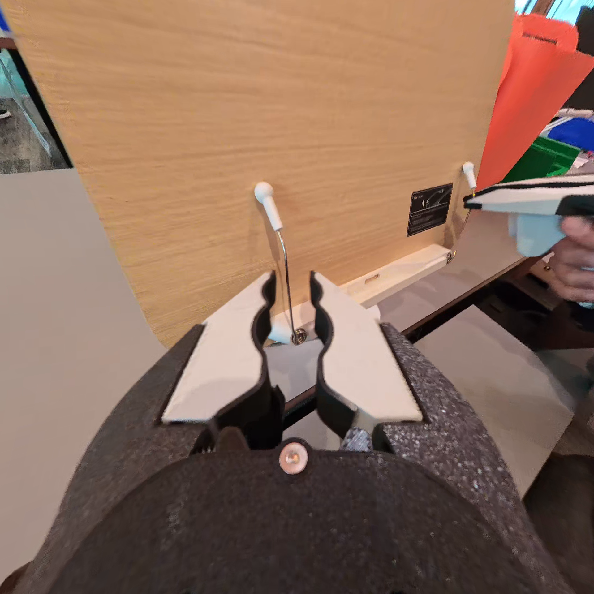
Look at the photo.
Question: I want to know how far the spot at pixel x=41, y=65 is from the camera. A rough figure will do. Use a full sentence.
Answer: From the viewpoint of this photo, the spot at pixel x=41, y=65 is 3 inches away.

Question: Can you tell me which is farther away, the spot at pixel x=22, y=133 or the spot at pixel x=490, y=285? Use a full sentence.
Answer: Depth comparison of the spot at pixel x=22, y=133 and the spot at pixel x=490, y=285: the farther is the spot at pixel x=22, y=133.

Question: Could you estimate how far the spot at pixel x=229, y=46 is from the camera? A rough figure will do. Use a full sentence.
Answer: Along the camera's viewing axis, the spot at pixel x=229, y=46 is 4 inches out.

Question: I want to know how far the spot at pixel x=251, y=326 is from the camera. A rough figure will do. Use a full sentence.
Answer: From where the picture was taken, the spot at pixel x=251, y=326 is about 4 inches away.

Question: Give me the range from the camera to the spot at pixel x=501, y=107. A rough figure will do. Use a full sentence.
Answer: Measured from the camera, the spot at pixel x=501, y=107 is 15 inches away.

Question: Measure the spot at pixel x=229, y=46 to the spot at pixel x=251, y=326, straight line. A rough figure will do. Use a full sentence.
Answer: The straight-line distance between the spot at pixel x=229, y=46 and the spot at pixel x=251, y=326 is 5 inches.

